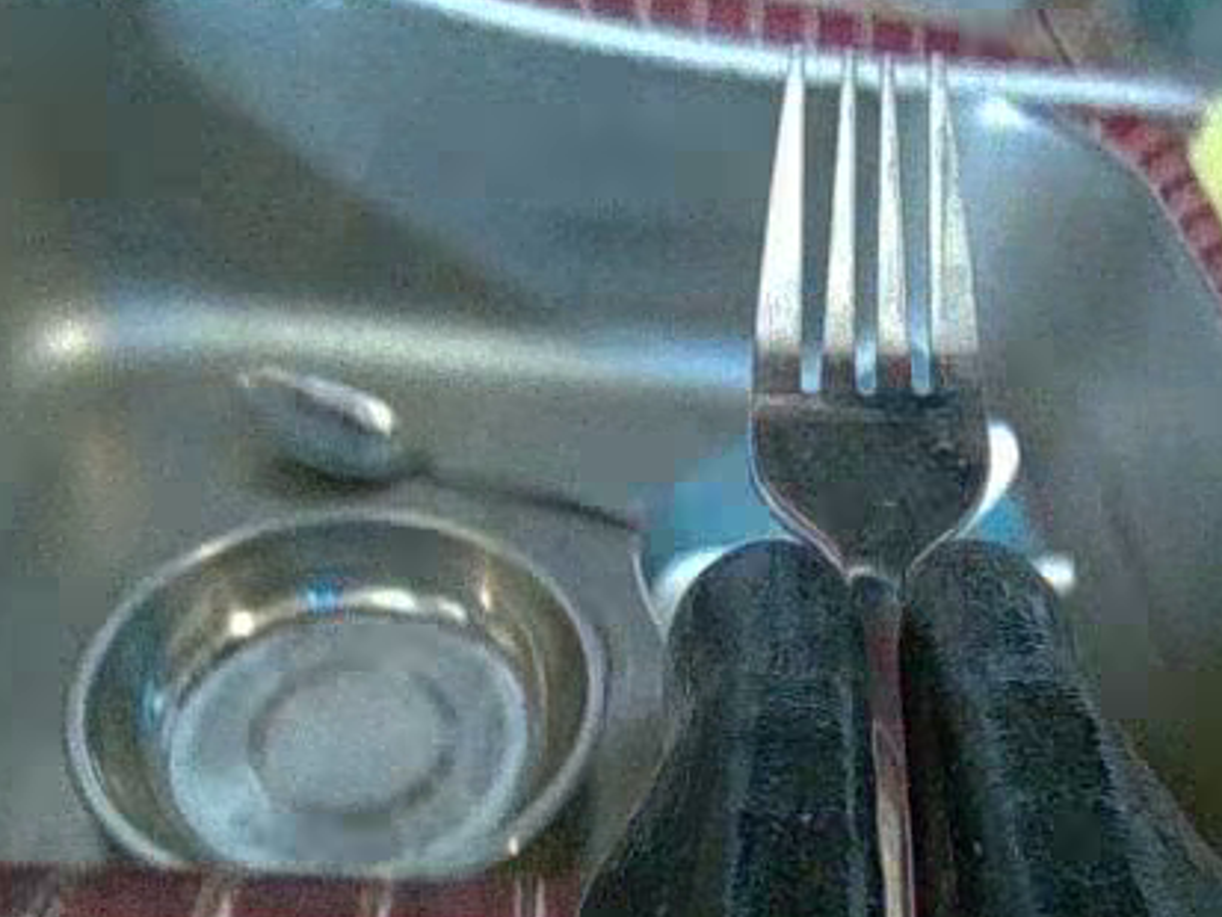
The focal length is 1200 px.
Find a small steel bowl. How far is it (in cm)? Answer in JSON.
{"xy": [344, 693], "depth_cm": 38.0}
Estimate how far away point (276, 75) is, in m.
0.40
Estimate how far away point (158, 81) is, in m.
0.39
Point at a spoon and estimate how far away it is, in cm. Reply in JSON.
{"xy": [332, 427], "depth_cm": 44.0}
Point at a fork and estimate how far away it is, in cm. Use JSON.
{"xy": [865, 454], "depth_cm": 12.5}
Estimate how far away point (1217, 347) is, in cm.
33.8
